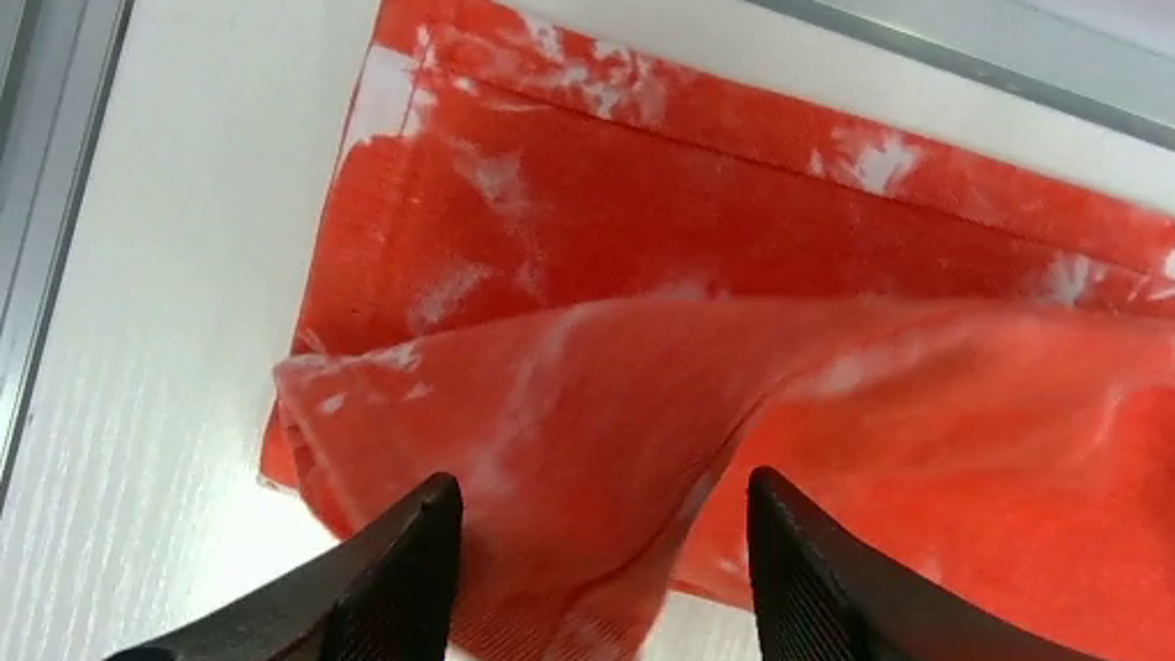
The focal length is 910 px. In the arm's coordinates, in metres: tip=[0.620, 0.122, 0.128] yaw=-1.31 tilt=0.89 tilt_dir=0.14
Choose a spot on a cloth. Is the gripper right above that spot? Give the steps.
Cloth: pixel (620, 279)
Going straight down, the gripper lands at: (568, 466)
Error right in the picture ≈ 0.022 m
Error up in the picture ≈ 0.046 m
Picture right, in the arm's axes = (cos(yaw), sin(yaw)) = (cos(-1.31), sin(-1.31)) = (0.258, -0.966)
Picture up, in the arm's axes = (-sin(yaw), cos(yaw)) = (0.966, 0.258)
Move = error right × picture right + error up × picture up = 0.022 × (0.258, -0.966) + 0.046 × (0.966, 0.258) = (0.050, -0.009) m
Target = tip + move = (0.620, 0.122) + (0.050, -0.009) = (0.670, 0.113) m
Distance to move = √(0.050² + (-0.009)²) = 0.051 m
Lined up (within 0.02 m)? 0.051 ≥ 0.02, so no
